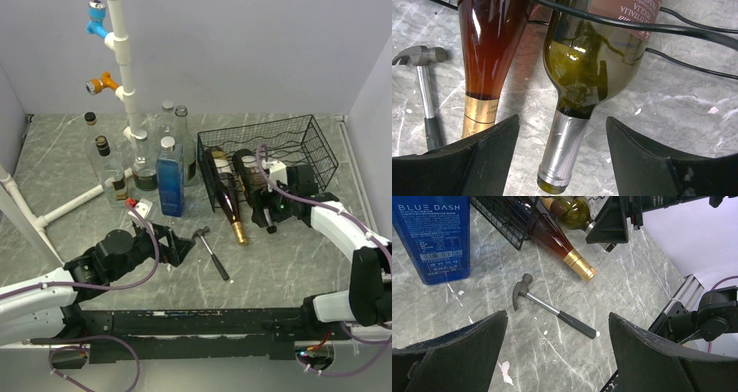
Question: does the gripper's pointing line pass within 2 in of the blue bottle seen at (430,237)
Answer: No.

Question: how far till the fingertips are even with the blue bottle seen at (430,237)
Give it in inches. Leave out the unit.
Answer: 2.7

